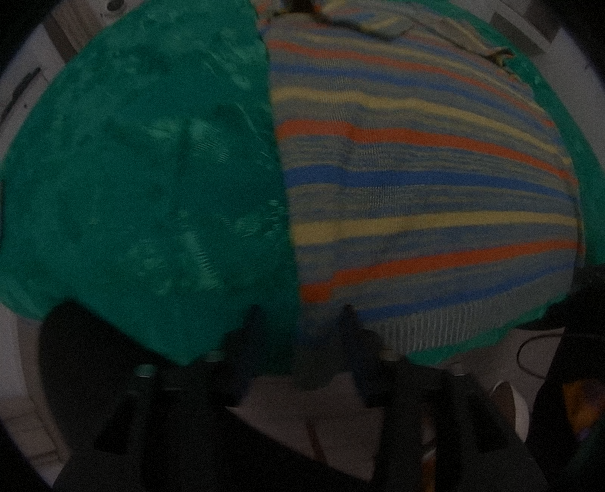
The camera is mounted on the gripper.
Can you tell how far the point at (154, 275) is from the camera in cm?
That's 11.6 centimeters.

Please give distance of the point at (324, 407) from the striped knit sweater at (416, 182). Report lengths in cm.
About 77.4 centimeters apart.

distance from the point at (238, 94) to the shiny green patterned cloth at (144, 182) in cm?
They're about 8.7 centimeters apart.

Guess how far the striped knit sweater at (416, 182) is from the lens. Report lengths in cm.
That's 12.0 centimeters.

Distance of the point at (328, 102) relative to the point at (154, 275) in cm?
My estimate is 14.8 centimeters.

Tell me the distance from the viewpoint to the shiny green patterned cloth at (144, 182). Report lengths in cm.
It's about 12.1 centimeters away.

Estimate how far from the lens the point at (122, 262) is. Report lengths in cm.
The depth is 11.5 centimeters.

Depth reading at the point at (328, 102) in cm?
Around 12.4 centimeters.

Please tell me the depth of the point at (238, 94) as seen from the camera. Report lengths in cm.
Roughly 13.2 centimeters.

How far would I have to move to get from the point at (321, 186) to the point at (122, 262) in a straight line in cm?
roughly 12.9 centimeters

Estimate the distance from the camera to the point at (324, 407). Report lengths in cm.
It's roughly 65.2 centimeters from the lens.

